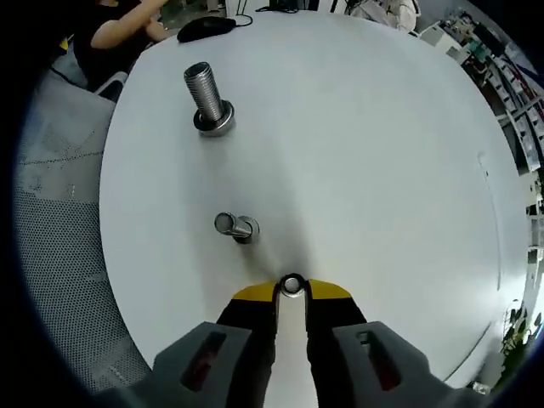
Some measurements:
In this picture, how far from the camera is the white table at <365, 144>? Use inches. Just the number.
6.2
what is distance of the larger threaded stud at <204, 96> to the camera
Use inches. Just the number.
4.2
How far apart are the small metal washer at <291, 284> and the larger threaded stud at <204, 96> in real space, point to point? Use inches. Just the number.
6.1
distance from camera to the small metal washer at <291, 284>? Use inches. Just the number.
4.9
